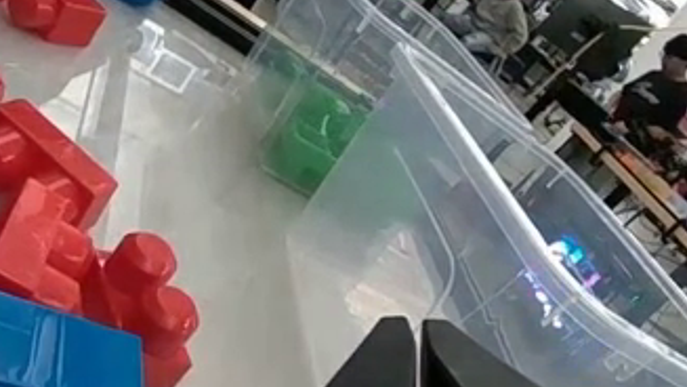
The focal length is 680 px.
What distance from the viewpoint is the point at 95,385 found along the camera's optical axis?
216 millimetres

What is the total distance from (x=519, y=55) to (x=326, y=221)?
15.105ft

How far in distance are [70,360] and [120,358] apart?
0.019m

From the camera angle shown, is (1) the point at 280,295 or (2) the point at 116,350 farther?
(1) the point at 280,295

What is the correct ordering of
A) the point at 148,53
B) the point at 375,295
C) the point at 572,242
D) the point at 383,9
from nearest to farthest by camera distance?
the point at 375,295 < the point at 572,242 < the point at 148,53 < the point at 383,9

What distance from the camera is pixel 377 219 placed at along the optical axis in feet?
1.239

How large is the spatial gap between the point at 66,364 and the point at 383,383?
0.172 metres

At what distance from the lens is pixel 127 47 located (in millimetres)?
556

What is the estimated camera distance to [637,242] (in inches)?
17.16

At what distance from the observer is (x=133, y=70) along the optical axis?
527 mm

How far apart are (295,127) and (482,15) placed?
184.42 inches

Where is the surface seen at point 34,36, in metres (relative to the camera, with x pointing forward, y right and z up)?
(0.467, -0.211, 0.106)

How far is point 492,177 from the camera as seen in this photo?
28.7cm

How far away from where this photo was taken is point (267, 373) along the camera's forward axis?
0.336 m

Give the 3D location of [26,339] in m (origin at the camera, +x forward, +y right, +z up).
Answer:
(0.215, -0.103, -0.047)

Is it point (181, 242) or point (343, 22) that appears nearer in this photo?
point (181, 242)

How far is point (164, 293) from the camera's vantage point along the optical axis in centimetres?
27.7

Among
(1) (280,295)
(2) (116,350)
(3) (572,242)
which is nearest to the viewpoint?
(2) (116,350)

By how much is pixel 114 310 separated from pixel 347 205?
177mm

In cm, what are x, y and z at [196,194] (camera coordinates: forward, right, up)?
(43.3, -9.4, -0.1)

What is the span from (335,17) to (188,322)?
306 millimetres

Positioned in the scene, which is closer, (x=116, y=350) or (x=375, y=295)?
(x=116, y=350)

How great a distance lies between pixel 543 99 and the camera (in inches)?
170.08
